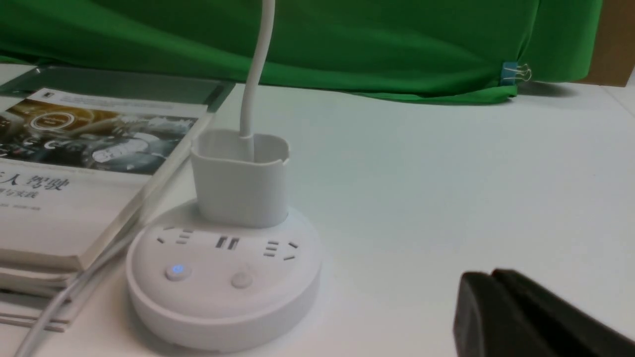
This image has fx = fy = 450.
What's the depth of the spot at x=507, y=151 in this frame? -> I'd estimate 0.536 m.
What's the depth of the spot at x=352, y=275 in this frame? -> I'd estimate 0.346 m.
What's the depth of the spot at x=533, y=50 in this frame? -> I'd estimate 0.637 m.
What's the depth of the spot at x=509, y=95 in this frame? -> I'd estimate 0.650 m.
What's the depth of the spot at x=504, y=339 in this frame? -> I'd estimate 0.084 m.
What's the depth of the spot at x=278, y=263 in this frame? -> I'd estimate 0.303 m.
